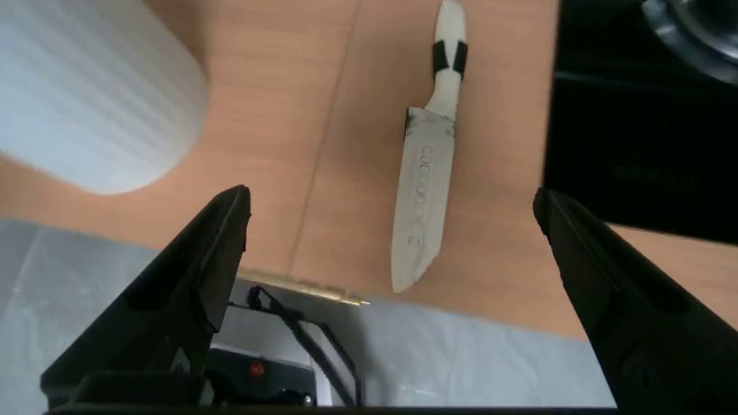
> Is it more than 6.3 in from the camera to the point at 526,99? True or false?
true
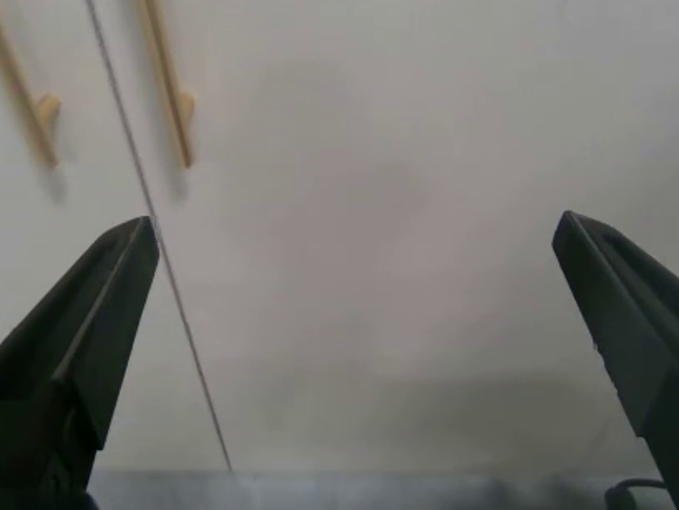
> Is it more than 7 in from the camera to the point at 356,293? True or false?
true
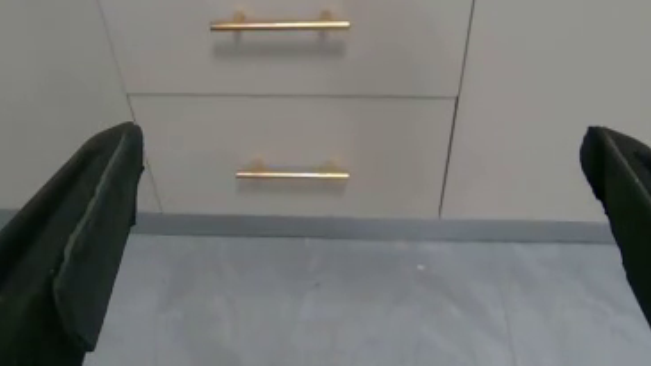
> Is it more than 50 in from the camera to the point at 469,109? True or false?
false
